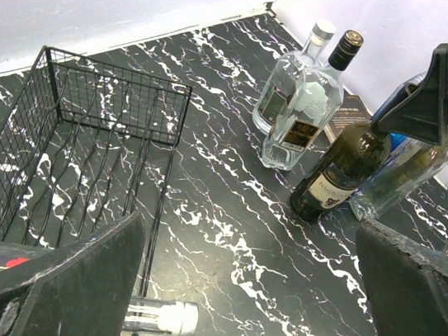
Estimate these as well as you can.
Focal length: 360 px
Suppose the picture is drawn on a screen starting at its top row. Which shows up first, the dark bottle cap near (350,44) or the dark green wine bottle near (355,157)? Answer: the dark bottle cap
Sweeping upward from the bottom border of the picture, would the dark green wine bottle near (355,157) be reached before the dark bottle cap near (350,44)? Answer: yes
